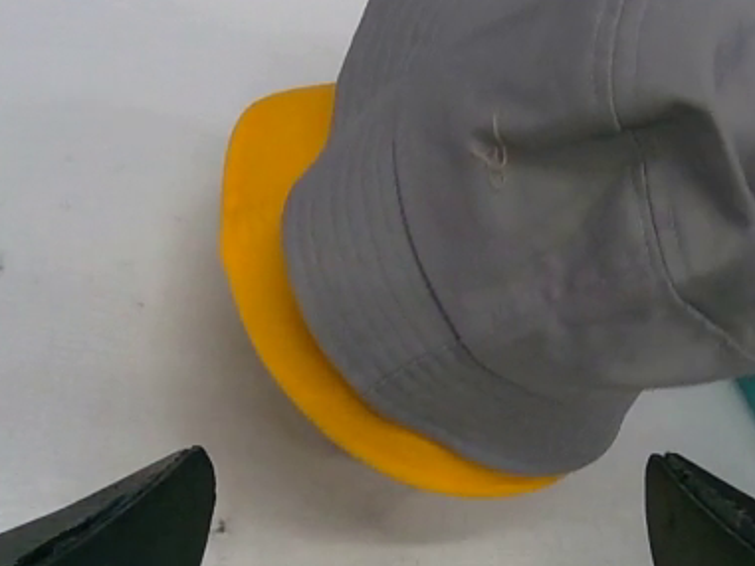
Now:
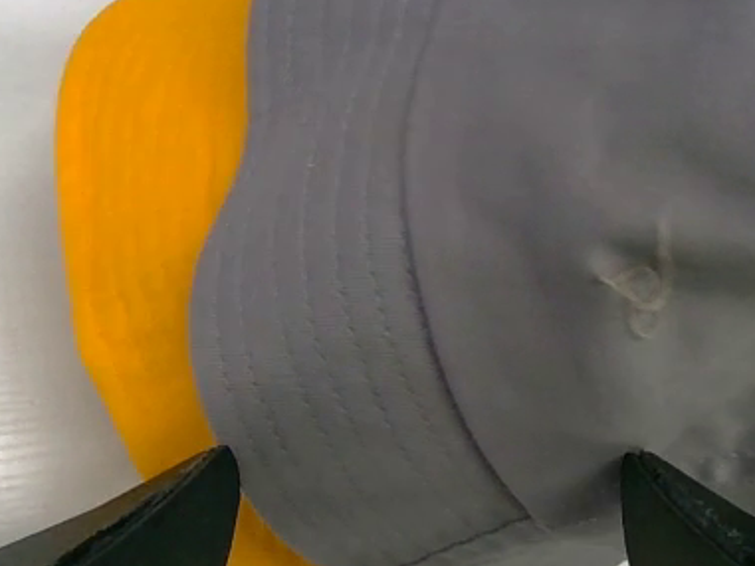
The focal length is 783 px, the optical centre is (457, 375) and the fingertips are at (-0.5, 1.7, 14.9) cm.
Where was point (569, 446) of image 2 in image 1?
[471, 270]
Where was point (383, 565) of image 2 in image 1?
[376, 374]
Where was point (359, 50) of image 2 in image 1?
[389, 86]
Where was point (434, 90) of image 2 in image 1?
[417, 92]
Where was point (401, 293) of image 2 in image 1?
[389, 186]
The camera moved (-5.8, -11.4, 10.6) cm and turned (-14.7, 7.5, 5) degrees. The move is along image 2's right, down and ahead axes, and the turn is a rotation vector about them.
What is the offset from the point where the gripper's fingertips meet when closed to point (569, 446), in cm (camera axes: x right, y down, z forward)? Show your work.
In image 1: (471, 270)
Lens distortion: small
With the camera's turn undone = (471, 270) rotated by (14.7, -7.5, -5) degrees = (346, 55)
Shift in y = 55 - 446 = -391 px
Pixels from centre = 55 - 375 = -320 px
Depth = (focal length * move down - pixels from centre * move ahead) / shift = (783 * (-11.4) - (-320) * 10.6) / (-391) = (-8926.2 - (-3392)) / (-391) = -5534.2 / (-391) = 14.2 cm
Right of the camera = (x - centre x) * depth / focal length = (569 - 457) * 14.2 / 783 = 2.0 cm
Down from the camera = (y - centre y) * depth / focal length = (446 - 375) * 14.2 / 783 = 1.3 cm
Offset = (right, down, depth) - fingertips = (2.0, 1.3, 14.2) - (-0.5, 1.7, 14.9) = (2.5, -0.4, -0.7) cm
Between the fingers? maybe
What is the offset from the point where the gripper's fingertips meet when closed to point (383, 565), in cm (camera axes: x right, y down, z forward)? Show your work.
In image 1: (376, 374)
Lens distortion: small
With the camera's turn undone = (376, 374) rotated by (14.7, -7.5, -5) degrees = (257, 178)
Shift in y = 178 - 565 = -387 px
Pixels from centre = 178 - 375 = -197 px
Depth = (focal length * move down - pixels from centre * move ahead) / shift = (783 * (-11.4) - (-197) * 10.6) / (-387) = (-8926.2 - (-2088.2)) / (-387) = -6838 / (-387) = 17.7 cm
Right of the camera = (x - centre x) * depth / focal length = (383 - 457) * 17.7 / 783 = -1.7 cm
Down from the camera = (y - centre y) * depth / focal length = (565 - 375) * 17.7 / 783 = 4.3 cm
Offset = (right, down, depth) - fingertips = (-1.7, 4.3, 17.7) - (-0.5, 1.7, 14.9) = (-1.2, 2.6, 2.8) cm
Between the fingers? no
